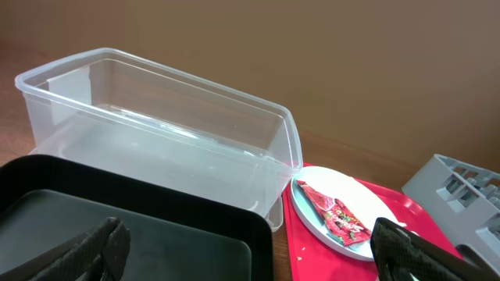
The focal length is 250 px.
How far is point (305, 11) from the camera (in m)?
0.515
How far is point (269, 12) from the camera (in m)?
0.515
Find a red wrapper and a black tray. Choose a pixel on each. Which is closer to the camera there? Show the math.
Red wrapper: at (351, 233), depth: about 33.0 cm
Black tray: at (201, 240), depth: about 28.1 cm
Comparison: 28.1 < 33.0
Closer to the camera: black tray
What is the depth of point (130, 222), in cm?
27.0
